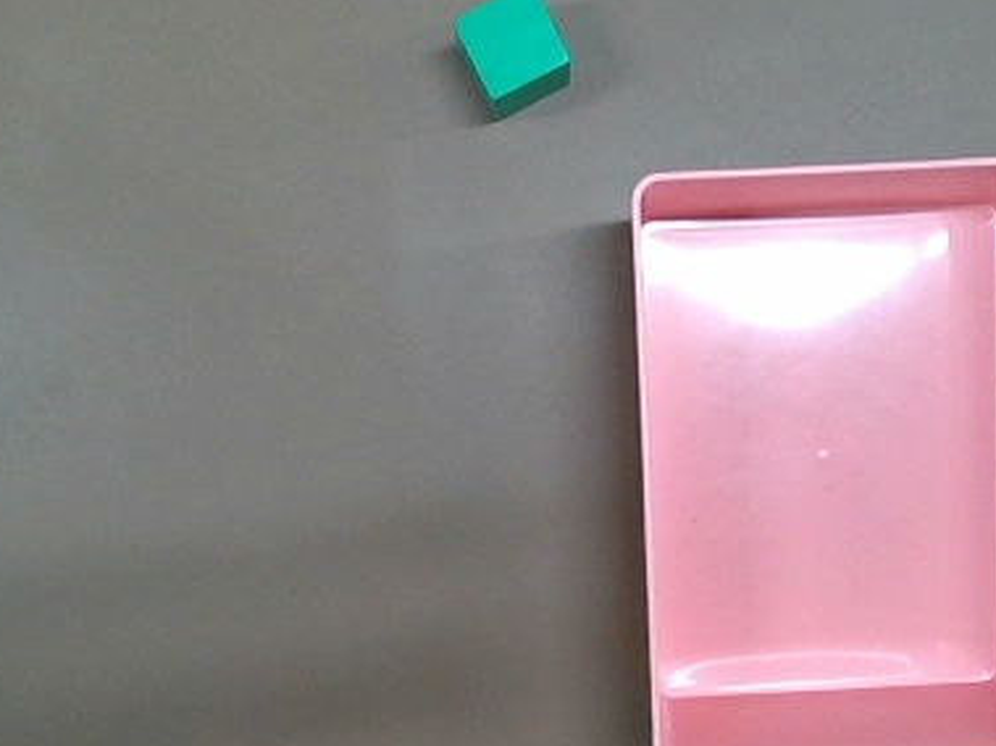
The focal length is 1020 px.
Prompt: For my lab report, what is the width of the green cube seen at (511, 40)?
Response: 0.050m.

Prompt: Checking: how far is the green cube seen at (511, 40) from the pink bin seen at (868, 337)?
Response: 0.272m.

